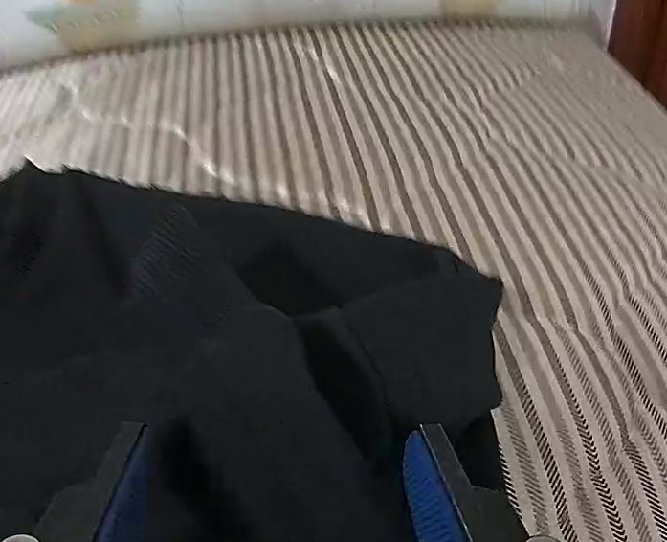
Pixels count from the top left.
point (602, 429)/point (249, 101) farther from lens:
point (249, 101)
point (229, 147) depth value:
24cm
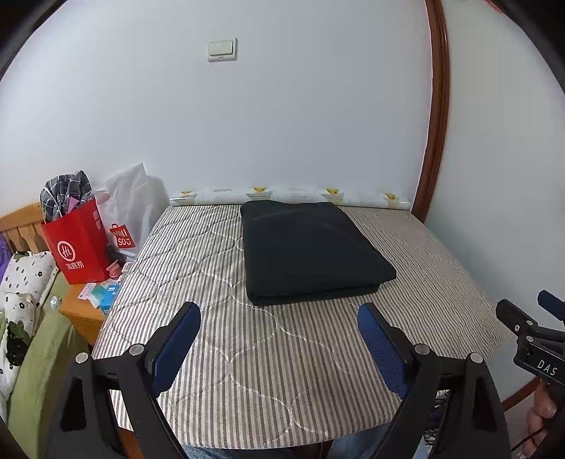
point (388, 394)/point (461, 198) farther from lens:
point (461, 198)
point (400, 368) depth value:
6cm
